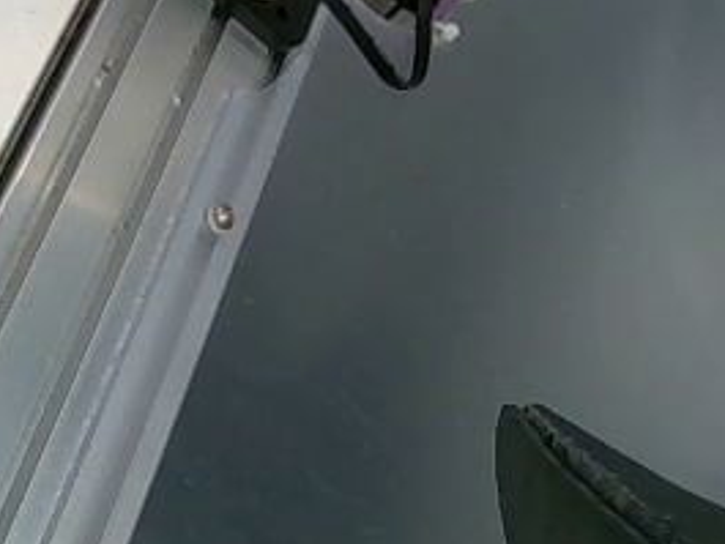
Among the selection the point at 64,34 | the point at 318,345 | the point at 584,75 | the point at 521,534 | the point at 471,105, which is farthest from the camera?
the point at 584,75

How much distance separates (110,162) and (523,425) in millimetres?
256

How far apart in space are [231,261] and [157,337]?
4.6 cm

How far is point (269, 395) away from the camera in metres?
0.396

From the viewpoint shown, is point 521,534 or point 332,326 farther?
point 332,326

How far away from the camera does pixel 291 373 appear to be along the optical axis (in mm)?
407

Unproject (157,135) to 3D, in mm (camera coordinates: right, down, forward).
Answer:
(-74, -49, 383)

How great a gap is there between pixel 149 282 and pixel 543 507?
10.09 inches

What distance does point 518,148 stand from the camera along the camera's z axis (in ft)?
1.774

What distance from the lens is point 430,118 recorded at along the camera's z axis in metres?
0.497

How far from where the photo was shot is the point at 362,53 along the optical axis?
47.0 cm

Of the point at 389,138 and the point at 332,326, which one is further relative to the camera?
the point at 389,138

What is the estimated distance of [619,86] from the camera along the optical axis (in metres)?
0.623

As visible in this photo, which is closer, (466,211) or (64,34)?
(64,34)

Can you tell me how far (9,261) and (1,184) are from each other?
0.082ft

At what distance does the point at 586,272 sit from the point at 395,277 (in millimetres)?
147

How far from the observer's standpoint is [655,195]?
0.631 metres

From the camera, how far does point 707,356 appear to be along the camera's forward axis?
63.9cm

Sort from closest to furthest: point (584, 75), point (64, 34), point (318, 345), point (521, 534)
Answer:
point (521, 534)
point (64, 34)
point (318, 345)
point (584, 75)

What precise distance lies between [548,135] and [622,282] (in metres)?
0.090

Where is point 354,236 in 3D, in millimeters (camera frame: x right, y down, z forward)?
(-4, -14, 446)

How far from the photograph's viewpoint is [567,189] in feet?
1.858

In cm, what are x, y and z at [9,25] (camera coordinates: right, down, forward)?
(-11.6, -8.1, 34.7)
